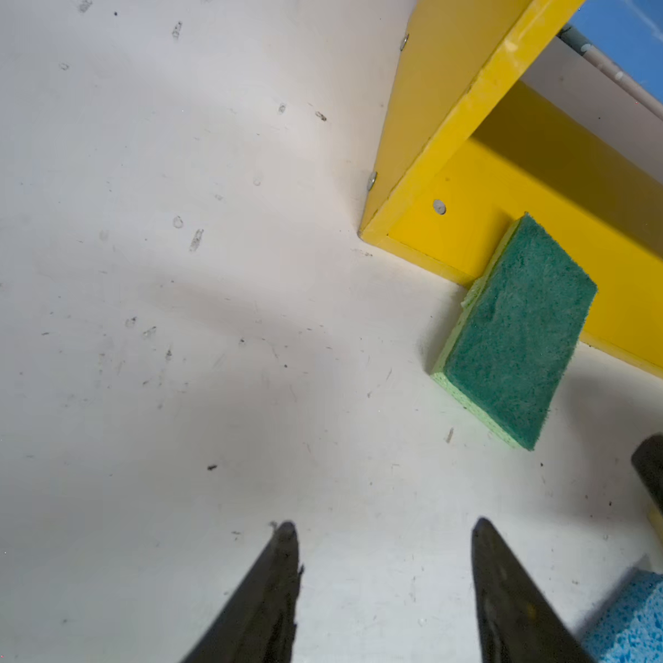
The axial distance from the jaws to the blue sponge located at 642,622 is 0.051m.
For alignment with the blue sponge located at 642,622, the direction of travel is right.
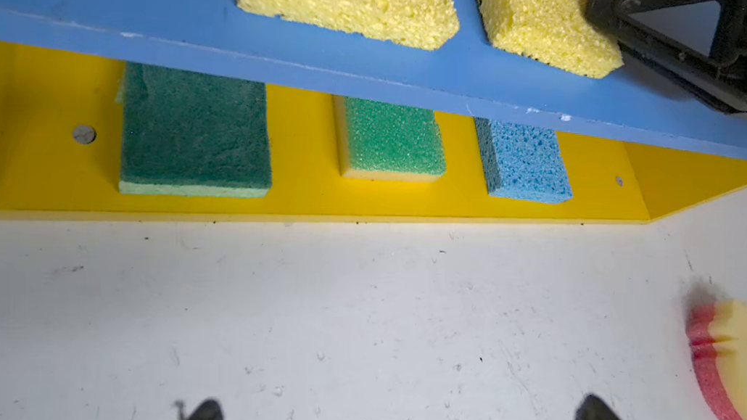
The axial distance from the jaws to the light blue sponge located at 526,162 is 0.265m.
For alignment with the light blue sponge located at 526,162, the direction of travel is right.
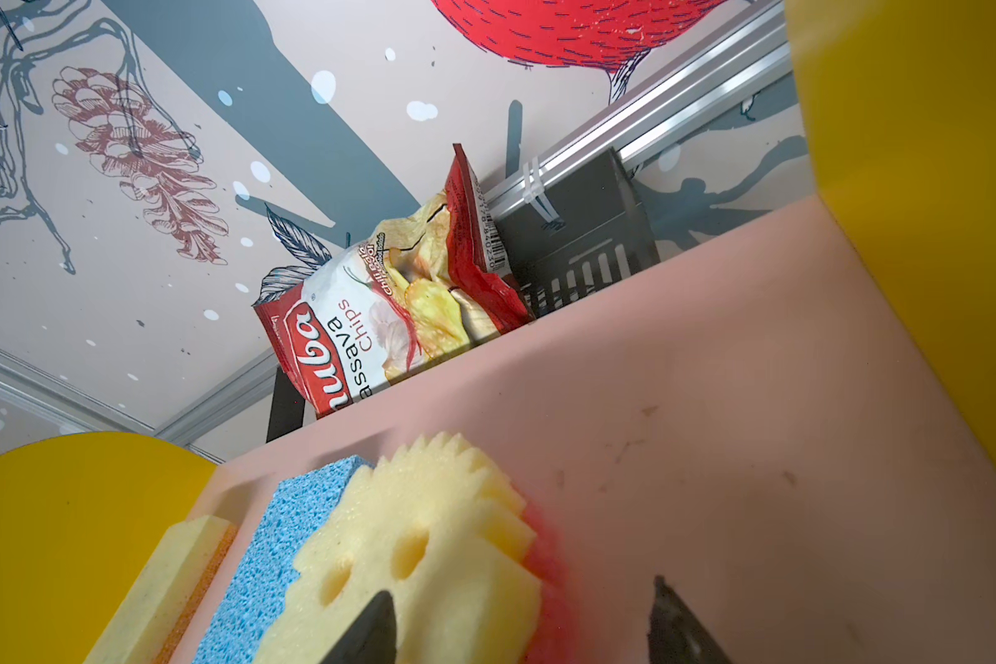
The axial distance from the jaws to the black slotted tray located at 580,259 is 0.268m.
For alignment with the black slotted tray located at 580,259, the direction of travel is right.
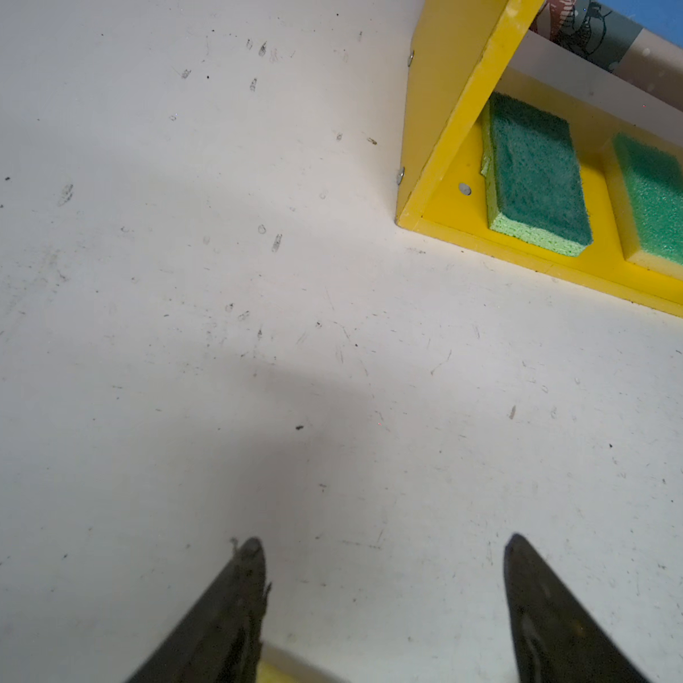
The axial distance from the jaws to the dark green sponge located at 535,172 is 0.217m.
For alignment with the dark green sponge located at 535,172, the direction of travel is right.
